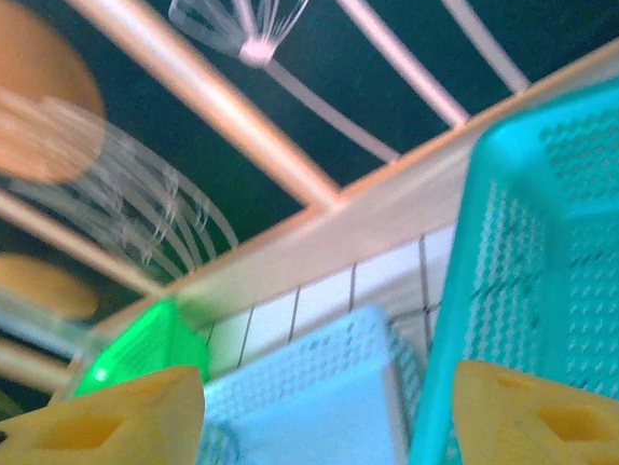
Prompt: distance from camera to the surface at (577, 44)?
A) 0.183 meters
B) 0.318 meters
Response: B

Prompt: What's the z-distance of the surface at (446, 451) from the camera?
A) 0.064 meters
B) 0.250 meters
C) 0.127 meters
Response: B

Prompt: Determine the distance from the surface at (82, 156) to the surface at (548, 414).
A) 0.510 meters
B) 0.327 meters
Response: A

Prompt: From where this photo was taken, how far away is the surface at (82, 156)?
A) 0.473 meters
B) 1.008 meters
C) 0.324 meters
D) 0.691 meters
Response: A

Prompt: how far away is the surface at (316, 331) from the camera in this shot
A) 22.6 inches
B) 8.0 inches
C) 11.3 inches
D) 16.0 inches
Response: D

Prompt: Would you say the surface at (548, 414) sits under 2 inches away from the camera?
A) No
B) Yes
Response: A

